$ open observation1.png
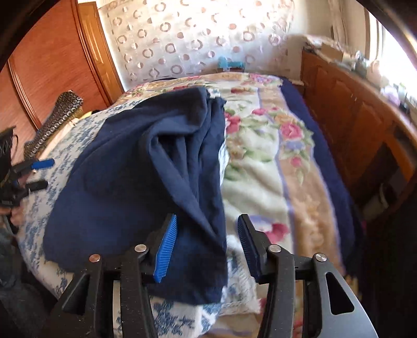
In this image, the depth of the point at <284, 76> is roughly 153 cm.
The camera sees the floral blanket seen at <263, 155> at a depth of 56 cm.
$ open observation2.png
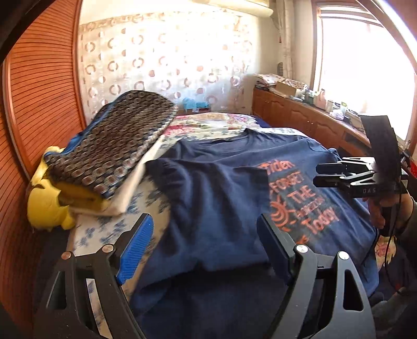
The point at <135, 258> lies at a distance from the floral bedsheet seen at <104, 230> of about 15 cm.
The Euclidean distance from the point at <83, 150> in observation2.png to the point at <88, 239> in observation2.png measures 16 cm.
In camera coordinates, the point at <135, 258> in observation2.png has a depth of 8 cm.
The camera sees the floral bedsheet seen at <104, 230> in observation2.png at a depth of 19 cm.
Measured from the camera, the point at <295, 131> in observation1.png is 64 cm away.
